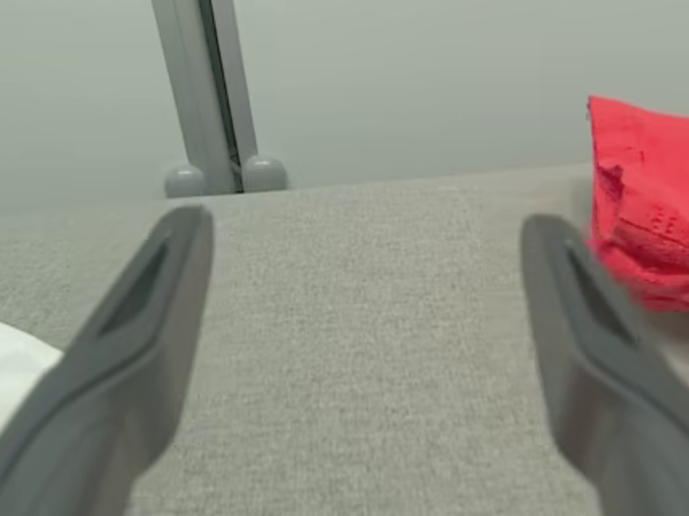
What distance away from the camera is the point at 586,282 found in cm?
9.2

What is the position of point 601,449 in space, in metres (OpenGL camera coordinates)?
(0.026, -0.019, -0.080)

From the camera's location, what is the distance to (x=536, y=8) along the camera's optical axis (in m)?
0.613

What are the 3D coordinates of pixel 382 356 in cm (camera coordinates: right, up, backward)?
(1.3, -3.3, -27.8)

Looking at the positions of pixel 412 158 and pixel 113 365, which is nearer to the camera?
pixel 113 365

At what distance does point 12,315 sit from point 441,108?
0.433 meters

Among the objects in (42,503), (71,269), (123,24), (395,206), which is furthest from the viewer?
(123,24)

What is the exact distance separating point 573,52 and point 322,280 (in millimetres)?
408

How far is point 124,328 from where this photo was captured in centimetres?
8.5

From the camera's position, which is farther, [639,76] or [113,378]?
[639,76]

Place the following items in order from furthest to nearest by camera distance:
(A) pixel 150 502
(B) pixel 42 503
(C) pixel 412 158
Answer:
(C) pixel 412 158, (A) pixel 150 502, (B) pixel 42 503

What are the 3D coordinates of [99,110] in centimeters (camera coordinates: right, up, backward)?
(-21.1, 12.9, -67.0)

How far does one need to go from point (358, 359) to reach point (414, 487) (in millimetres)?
59

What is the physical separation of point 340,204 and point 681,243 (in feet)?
0.619

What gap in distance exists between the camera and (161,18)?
2.060 feet

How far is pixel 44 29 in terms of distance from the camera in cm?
63.3

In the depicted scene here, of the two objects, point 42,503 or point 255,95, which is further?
point 255,95

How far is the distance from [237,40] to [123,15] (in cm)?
9.3

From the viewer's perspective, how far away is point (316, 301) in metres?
0.311

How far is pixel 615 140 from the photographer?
1.009 feet

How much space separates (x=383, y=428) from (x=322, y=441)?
19 mm

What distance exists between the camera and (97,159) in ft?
2.287

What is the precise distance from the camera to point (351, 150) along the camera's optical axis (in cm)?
69.3
